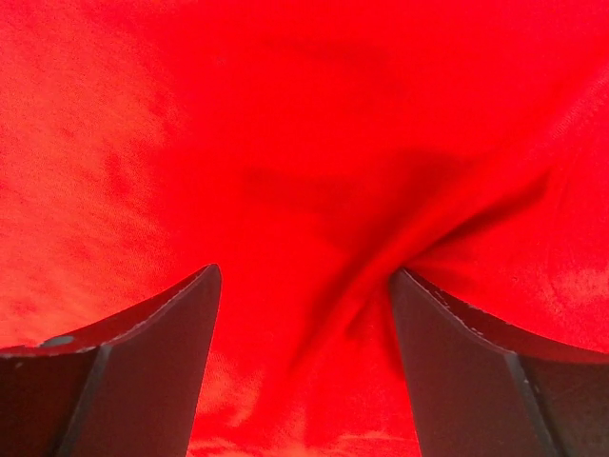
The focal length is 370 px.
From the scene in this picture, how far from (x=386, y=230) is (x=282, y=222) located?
0.135ft

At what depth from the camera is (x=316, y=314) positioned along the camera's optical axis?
0.517 ft

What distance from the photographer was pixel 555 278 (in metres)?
0.134

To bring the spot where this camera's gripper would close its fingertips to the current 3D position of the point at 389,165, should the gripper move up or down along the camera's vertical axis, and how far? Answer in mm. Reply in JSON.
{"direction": "up", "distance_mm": 42}

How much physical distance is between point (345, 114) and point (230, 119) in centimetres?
4.3

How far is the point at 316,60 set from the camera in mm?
128

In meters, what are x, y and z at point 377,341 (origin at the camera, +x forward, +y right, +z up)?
(0.156, 0.030, -0.045)

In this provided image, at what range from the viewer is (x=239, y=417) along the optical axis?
0.590 ft

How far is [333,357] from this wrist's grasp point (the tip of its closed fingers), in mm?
40

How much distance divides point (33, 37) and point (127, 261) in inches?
3.83

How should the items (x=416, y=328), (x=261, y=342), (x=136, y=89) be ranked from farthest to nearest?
(x=261, y=342) > (x=136, y=89) > (x=416, y=328)

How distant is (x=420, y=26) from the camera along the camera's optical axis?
0.390ft

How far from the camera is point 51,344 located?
75mm

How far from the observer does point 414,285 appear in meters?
0.121

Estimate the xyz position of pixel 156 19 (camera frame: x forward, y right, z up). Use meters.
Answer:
(0.135, -0.055, 0.079)

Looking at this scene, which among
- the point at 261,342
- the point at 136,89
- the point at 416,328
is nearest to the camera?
the point at 416,328

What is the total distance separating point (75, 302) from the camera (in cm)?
18.2

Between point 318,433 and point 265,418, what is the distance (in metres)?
0.026

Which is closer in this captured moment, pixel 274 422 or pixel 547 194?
pixel 547 194

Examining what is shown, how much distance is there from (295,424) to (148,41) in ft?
0.572

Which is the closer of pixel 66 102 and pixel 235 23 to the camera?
pixel 235 23

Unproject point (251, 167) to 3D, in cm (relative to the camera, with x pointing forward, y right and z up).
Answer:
(14.4, -2.1, 2.6)

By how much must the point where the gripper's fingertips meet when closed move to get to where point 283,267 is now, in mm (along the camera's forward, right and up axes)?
(6, -8, 4)

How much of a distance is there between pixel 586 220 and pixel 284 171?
0.354 ft

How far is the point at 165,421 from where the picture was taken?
9.5 centimetres

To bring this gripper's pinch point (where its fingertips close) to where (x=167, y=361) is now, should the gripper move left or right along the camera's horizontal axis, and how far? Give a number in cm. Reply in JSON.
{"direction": "left", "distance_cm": 3.5}

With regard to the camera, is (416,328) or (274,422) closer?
(416,328)
